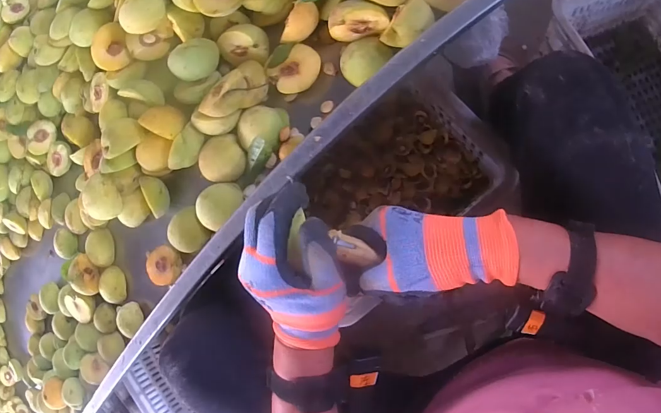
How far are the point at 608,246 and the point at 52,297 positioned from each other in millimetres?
826

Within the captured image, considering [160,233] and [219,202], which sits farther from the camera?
[160,233]

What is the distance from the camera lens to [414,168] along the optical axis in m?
0.72

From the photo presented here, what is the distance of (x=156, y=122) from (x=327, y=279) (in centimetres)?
28.3

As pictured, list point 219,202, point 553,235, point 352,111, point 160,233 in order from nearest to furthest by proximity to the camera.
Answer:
point 553,235 < point 352,111 < point 219,202 < point 160,233

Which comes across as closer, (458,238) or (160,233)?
(458,238)

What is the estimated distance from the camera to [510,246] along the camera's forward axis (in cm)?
25.3

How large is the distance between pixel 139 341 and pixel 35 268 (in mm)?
407

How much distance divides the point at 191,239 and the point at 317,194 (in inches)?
15.50

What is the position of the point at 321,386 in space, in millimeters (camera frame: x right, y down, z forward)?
(-9, 156, 314)

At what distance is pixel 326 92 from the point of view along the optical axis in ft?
1.44

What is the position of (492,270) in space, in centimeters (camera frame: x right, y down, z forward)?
(11.7, 4.2, 26.1)

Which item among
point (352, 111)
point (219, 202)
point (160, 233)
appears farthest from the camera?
point (160, 233)

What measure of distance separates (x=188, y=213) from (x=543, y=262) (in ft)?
1.26

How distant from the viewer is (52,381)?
55.3cm

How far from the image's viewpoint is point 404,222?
29.4 cm

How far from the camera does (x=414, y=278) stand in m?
0.27

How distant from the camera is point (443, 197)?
0.73 m

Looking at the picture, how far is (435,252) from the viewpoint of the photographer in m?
0.27

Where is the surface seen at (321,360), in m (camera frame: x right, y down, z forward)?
(-0.009, 0.134, 0.322)

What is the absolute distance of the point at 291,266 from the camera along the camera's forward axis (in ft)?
0.95

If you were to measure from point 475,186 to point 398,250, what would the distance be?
50.1 cm

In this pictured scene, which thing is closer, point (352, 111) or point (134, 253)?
point (352, 111)
